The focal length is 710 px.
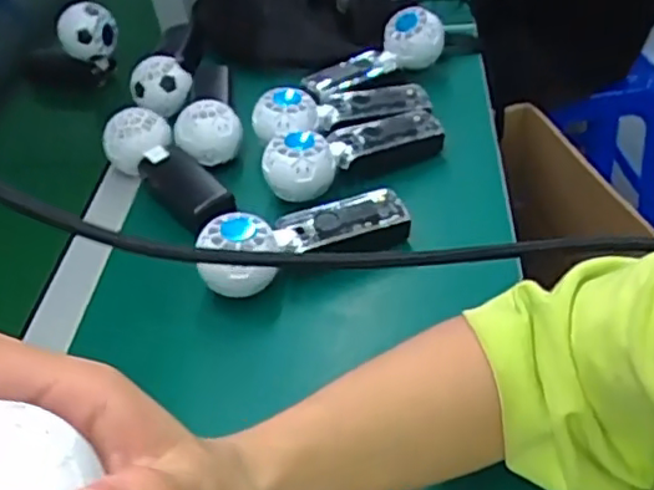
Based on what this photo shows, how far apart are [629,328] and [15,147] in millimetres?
819

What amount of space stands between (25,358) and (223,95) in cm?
68.1

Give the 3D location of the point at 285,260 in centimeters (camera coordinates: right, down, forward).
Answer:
(-1.3, 0.5, 23.3)

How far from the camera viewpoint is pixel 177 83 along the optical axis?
0.776m

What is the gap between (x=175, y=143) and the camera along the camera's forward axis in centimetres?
68.9

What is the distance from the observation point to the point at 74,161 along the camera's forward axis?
3.110ft

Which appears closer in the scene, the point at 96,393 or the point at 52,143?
the point at 96,393

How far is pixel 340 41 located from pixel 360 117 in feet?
0.571

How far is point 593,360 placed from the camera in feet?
1.159

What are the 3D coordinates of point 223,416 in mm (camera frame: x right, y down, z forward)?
(-82, 136, 568)

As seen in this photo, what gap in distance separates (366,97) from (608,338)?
43.5 centimetres

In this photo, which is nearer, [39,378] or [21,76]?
[39,378]

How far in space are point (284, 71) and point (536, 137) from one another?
19.26 inches

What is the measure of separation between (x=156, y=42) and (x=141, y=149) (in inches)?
12.81

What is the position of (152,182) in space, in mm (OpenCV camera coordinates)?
(-162, -59, 666)

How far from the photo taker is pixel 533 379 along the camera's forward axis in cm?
37.3

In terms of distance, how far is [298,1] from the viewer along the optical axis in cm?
87.1

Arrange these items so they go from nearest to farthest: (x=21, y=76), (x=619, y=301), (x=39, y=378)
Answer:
(x=39, y=378) < (x=619, y=301) < (x=21, y=76)

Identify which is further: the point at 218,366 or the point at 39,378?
the point at 218,366

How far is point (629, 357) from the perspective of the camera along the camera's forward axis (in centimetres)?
33.9

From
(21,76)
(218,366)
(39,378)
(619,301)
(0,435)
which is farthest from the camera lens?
(21,76)

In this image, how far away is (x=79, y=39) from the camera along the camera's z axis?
0.812m

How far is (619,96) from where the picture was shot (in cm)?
133.4
